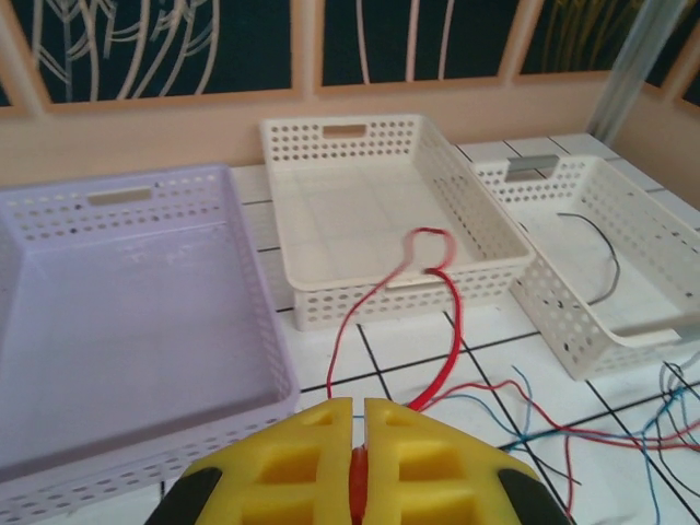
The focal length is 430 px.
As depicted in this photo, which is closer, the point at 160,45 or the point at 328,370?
the point at 328,370

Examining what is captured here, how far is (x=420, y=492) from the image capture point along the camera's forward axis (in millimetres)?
59

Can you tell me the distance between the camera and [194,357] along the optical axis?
1.359 ft

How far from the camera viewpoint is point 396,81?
665mm

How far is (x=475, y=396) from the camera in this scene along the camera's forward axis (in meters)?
0.407

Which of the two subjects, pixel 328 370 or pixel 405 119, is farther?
pixel 405 119

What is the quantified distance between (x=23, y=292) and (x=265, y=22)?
1.399 ft

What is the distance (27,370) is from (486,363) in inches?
17.06

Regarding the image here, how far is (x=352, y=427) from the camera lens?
3.05 inches

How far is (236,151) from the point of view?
0.657 m

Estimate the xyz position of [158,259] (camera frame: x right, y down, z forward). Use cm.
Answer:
(-22.2, -0.6, 50.3)

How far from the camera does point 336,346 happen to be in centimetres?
43.7

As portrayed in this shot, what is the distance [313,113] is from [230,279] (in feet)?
1.015

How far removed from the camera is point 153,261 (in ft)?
1.640

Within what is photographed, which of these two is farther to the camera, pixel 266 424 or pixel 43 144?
pixel 43 144

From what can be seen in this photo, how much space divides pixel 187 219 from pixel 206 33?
0.768 ft

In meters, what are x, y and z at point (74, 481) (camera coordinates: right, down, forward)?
(-0.170, 0.135, 0.266)

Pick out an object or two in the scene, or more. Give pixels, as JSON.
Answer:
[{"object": "red cable", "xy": [456, 327]}]
